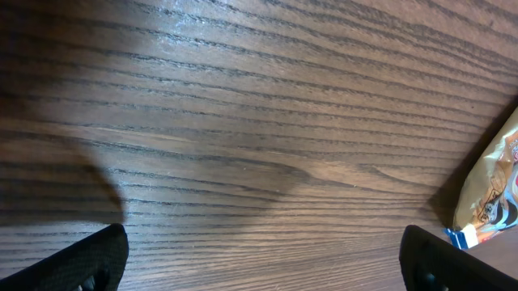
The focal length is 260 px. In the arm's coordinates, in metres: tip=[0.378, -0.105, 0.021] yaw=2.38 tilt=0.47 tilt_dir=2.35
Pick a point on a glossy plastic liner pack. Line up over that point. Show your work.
Glossy plastic liner pack: at (486, 212)
Where the gripper would land: (229, 195)
Offset right in the picture ~ 0.215 m
Offset up in the picture ~ -0.072 m
Picture right, in the arm's axes = (cos(yaw), sin(yaw)) = (cos(2.38), sin(2.38)) = (-0.724, 0.690)
Picture up, in the arm's axes = (-sin(yaw), cos(yaw)) = (-0.690, -0.724)
Move = offset right * picture right + offset up * picture up = 0.215 * (-0.724, 0.690) + (-0.072) * (-0.690, -0.724) = (-0.106, 0.200) m
New position = tip + move = (0.378, -0.105) + (-0.106, 0.200) = (0.272, 0.095) m
Distance to move = sqrt((-0.106)**2 + 0.200**2) = 0.226 m
Already lined up (within 0.02 m)? 0.226 >= 0.02, so no
